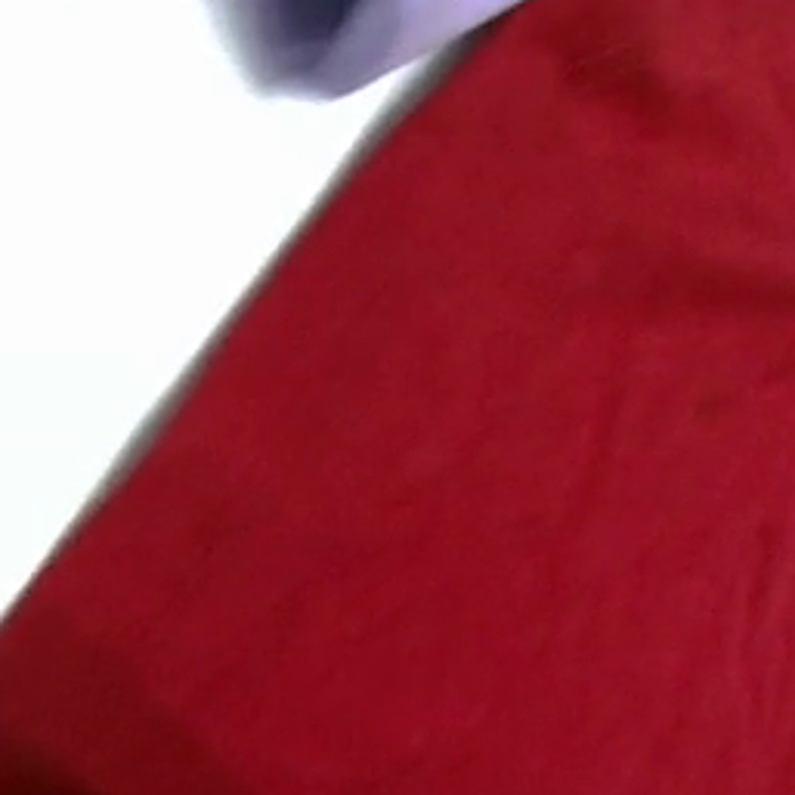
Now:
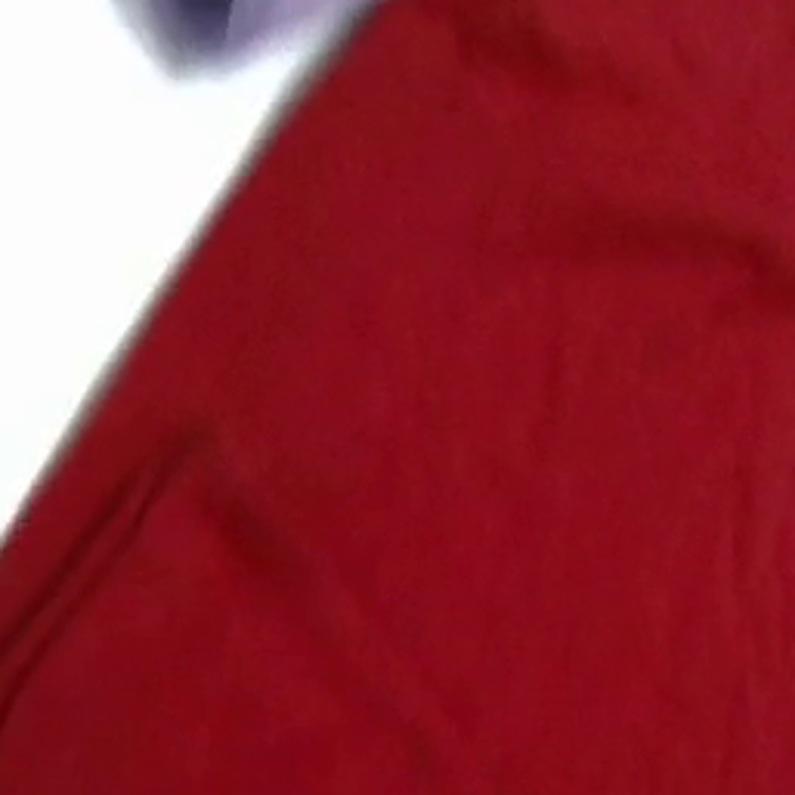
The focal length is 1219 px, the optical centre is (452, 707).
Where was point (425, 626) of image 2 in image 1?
[443, 686]
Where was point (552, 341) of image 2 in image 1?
[609, 394]
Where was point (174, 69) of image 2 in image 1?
[266, 87]
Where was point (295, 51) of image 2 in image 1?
[397, 76]
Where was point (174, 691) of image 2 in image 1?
[187, 756]
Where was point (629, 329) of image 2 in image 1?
[685, 382]
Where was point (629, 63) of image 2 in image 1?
[730, 103]
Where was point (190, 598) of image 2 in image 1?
[214, 660]
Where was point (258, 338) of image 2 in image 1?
[318, 388]
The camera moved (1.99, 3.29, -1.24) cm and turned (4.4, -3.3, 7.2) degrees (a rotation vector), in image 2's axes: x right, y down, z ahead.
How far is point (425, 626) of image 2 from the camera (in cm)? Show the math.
Same point in image 1: (443, 686)
Lens distortion: small
Corrected for the turn = (443, 686) rotated by (-4.4, 3.3, -7.2) degrees = (516, 776)
Shift in y = 776 − 626 = 150 px
Pixels from centre = 776 − 707 = 69 px
Depth = (focal length × move down − pixels from centre × move ahead) / shift = (1219 × 3.29 − 69 × (-1.24)) / 150 = (4010.51 − (-85.56)) / 150 = 4096.07 / 150 = 27.3 cm
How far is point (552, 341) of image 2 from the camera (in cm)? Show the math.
Same point in image 1: (609, 394)
Lens distortion: small
Corrected for the turn = (609, 394) rotated by (-4.4, 3.3, -7.2) degrees = (643, 468)
Shift in y = 468 − 341 = 127 px
Pixels from centre = 468 − 707 = -239 px
Depth = (focal length × move down − pixels from centre × move ahead) / shift = (1219 × 3.29 − (-239) × (-1.24)) / 127 = (4010.51 − 296.36) / 127 = 3714.15 / 127 = 29.2 cm
